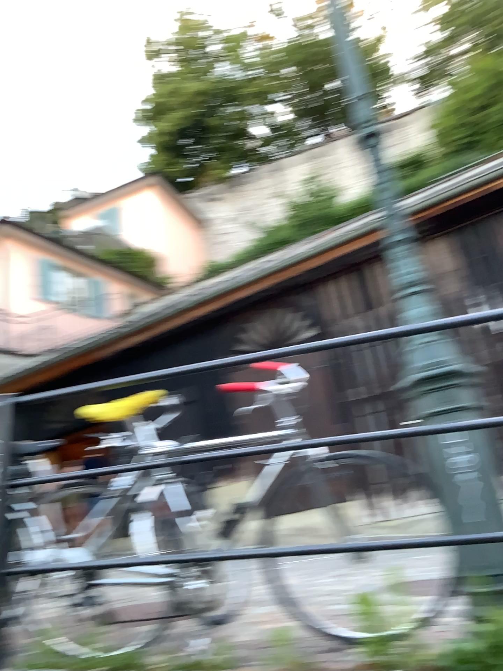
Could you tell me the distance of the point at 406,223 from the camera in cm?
210

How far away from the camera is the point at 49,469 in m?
2.00

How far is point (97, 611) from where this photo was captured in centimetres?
288

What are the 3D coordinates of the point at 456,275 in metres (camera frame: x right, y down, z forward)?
(0.70, -0.18, 1.90)

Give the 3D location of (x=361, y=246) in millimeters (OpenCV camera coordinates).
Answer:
(438, -323, 2197)

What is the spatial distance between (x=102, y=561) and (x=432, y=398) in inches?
51.9

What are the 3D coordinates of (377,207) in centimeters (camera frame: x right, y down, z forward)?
(50, -48, 220)

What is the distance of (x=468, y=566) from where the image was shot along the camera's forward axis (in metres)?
1.71

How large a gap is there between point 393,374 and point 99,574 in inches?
52.0

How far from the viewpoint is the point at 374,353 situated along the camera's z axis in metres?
1.90

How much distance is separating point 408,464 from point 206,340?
83 cm

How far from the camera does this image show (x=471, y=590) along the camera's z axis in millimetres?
1663

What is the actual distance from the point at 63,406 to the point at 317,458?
95 cm

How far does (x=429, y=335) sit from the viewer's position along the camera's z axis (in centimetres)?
188

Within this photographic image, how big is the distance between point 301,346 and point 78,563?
3.94ft

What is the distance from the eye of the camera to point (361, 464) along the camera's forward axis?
6.22 ft

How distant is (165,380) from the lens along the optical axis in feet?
6.38
